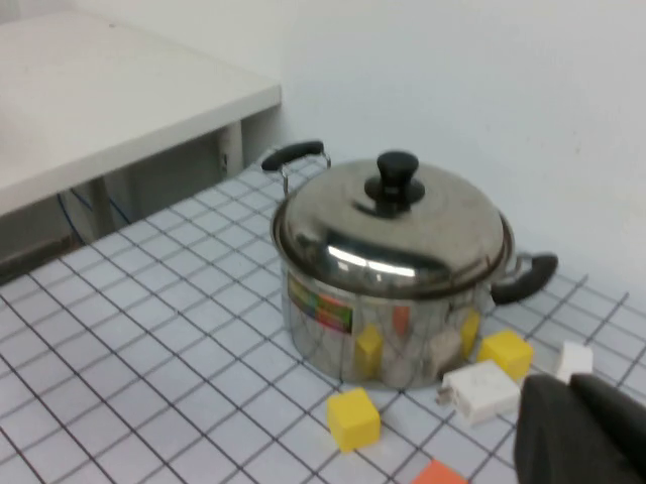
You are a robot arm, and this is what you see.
- Judging by the image, how wide do you think the lid @ (404, 230) is?
- 18.9 centimetres.
- what is distance between the pot @ (338, 308) and the lid @ (404, 230)
- 8.4 centimetres.
